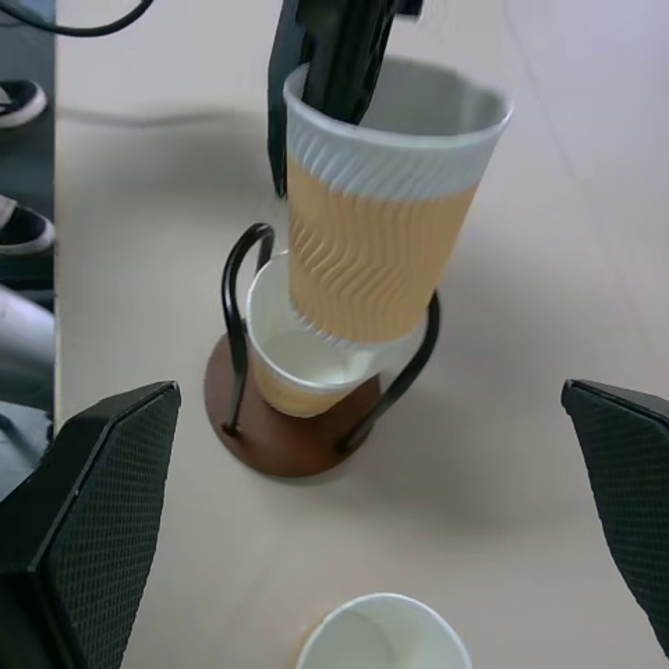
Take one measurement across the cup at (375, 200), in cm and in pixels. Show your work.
True size ≈ 5.7 cm
Edges: (289, 203), (471, 198)
Size in the image = √((471 - 289)² + (203 - 198)²) = 182 px
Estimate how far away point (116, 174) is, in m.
0.374
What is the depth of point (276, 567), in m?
0.297
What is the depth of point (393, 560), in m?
0.308
